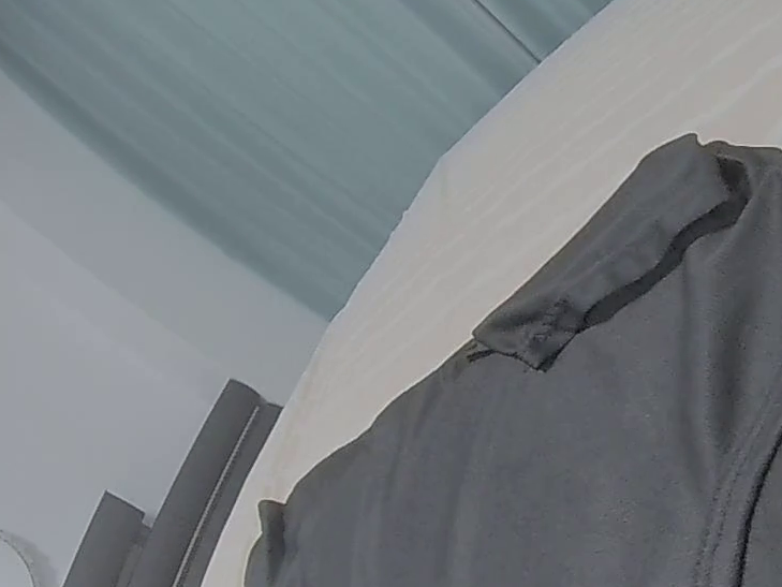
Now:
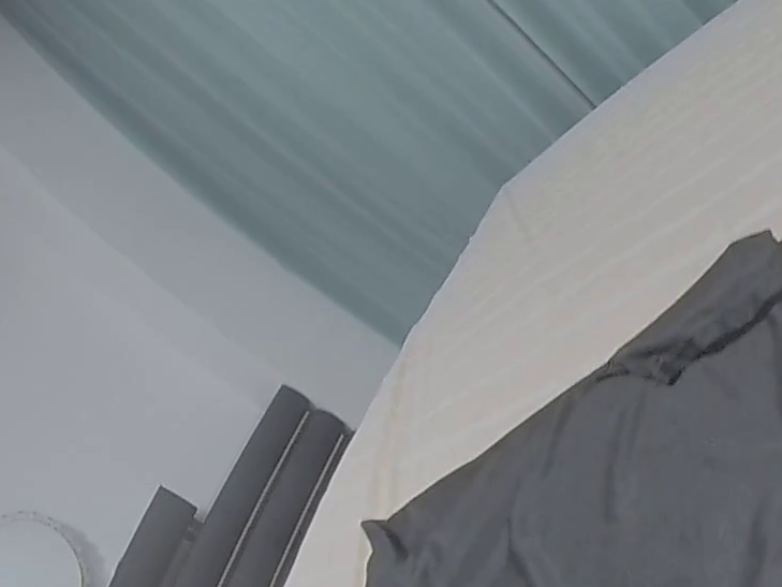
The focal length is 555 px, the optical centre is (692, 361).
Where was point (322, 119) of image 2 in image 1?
[259, 94]
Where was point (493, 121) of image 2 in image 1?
[438, 87]
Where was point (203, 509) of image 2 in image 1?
[150, 512]
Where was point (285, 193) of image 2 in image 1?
[227, 175]
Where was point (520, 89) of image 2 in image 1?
[465, 50]
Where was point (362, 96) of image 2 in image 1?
[299, 66]
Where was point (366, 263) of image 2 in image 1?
[315, 246]
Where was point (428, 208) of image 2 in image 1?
[375, 184]
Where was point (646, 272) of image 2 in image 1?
[545, 224]
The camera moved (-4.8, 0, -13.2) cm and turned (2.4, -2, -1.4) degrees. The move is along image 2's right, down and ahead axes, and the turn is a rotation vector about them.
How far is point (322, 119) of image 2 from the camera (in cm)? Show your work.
In image 1: (259, 94)
Lens distortion: too large to triangulate
Estimated depth ≈ 169.4 cm
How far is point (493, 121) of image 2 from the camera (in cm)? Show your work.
In image 1: (438, 87)
Lens distortion: too large to triangulate
Estimated depth ≈ 173.0 cm
